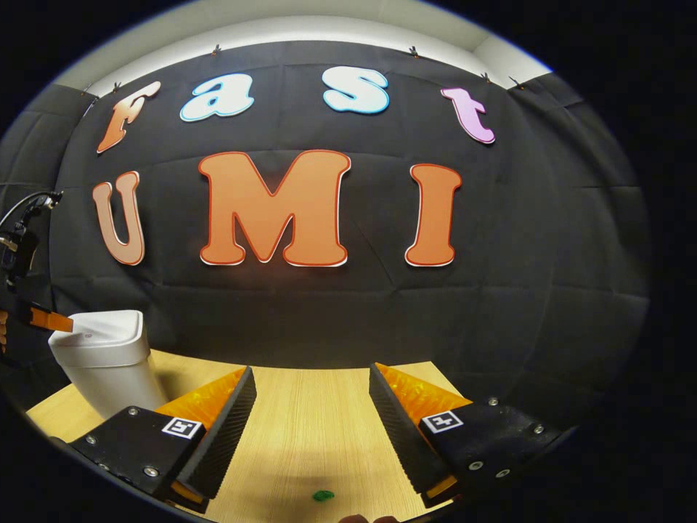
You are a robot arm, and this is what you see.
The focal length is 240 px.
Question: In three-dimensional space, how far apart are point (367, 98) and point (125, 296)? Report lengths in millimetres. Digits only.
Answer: 947

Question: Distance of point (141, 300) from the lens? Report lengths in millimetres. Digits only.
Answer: 462

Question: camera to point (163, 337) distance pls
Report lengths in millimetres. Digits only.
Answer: 507

